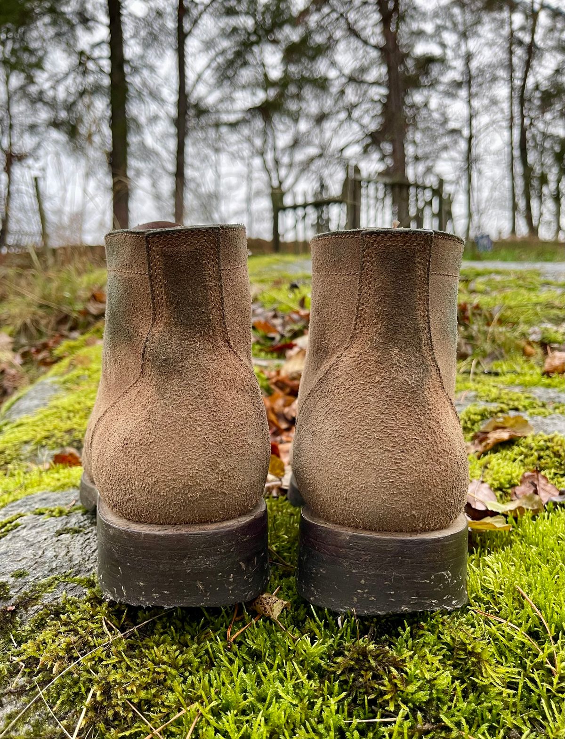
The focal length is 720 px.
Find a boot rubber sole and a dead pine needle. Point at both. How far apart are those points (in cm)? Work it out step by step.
Boot rubber sole: at (180, 558), depth ≈ 29.4 cm
Dead pine needle: at (519, 632), depth ≈ 30.0 cm
Gap in the image plane ≈ 14.3 cm
Depth gap = 30.0 - 29.4 = 0.6 cm
Total distance = sqrt(gap in the image plane^2 + depth gap^2) = sqrt(14.3^2 + 0.6^2) = 14.3 cm
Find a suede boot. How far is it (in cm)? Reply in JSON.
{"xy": [381, 424], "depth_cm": 30.7}
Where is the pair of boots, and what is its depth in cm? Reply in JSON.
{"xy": [222, 439], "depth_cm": 30.8}
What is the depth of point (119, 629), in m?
0.31
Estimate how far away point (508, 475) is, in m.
0.45
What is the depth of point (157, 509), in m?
0.30
